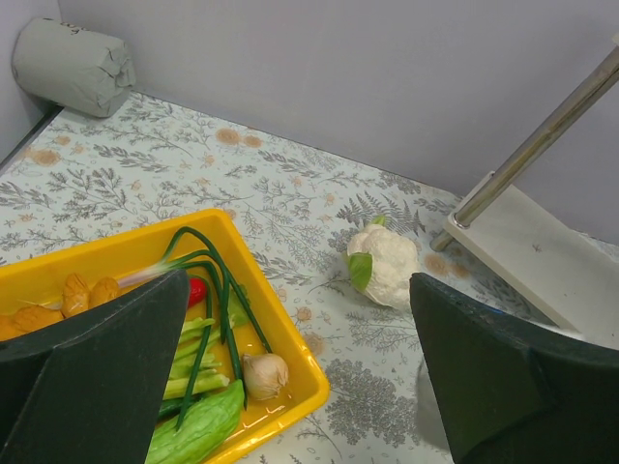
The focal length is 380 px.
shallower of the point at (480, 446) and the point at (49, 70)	The point at (480, 446)
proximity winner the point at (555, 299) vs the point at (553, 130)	The point at (553, 130)
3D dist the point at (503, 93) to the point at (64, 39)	623 mm
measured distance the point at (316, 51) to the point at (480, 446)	563 mm
